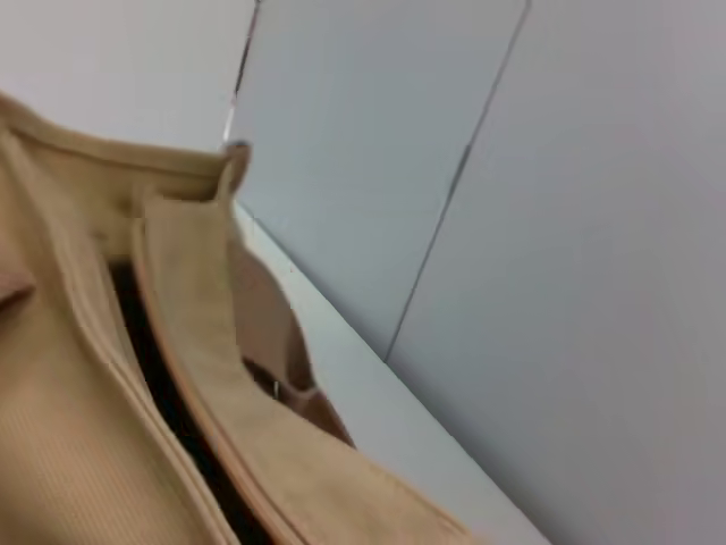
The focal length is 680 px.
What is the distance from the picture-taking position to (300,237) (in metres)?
0.799

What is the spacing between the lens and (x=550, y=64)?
51.3 cm

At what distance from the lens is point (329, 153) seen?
0.753m

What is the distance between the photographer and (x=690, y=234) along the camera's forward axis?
16.91 inches

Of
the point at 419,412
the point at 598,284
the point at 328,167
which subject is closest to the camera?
the point at 598,284

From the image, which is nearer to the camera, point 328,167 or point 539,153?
point 539,153

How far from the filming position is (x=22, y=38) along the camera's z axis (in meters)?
0.722

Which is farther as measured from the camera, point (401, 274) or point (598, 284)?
point (401, 274)

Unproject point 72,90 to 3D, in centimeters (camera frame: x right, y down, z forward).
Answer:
(-33.3, -20.6, 77.5)

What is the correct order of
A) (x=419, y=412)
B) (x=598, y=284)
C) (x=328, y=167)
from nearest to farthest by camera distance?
(x=598, y=284), (x=419, y=412), (x=328, y=167)

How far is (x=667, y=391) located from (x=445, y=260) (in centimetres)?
22.2

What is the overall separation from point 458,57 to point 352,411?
31.5 cm

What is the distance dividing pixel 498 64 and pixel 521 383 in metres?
0.256

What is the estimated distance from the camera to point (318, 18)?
30.17 inches

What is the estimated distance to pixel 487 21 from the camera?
56.8 centimetres

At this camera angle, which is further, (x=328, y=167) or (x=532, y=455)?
(x=328, y=167)

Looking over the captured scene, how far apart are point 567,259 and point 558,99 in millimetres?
118

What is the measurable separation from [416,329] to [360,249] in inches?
4.61

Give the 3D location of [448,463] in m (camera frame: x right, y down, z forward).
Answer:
(0.063, 0.152, 0.554)

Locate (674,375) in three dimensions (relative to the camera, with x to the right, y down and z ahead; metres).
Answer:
(0.194, 0.065, 0.443)

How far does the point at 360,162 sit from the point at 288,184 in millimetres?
141

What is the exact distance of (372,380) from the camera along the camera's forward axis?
0.623m

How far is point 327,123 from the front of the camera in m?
0.756
